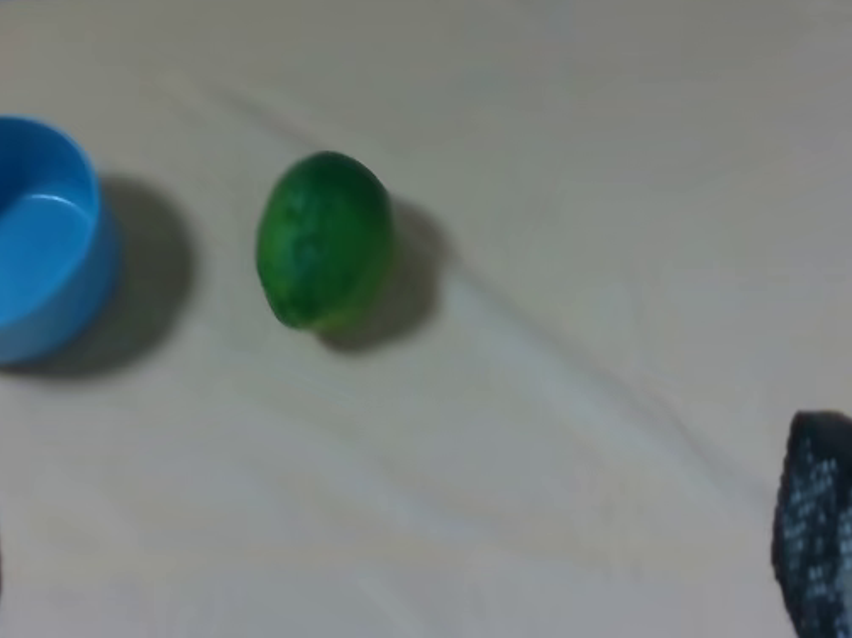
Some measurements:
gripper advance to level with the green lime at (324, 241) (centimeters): 30.0
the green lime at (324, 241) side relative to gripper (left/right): left
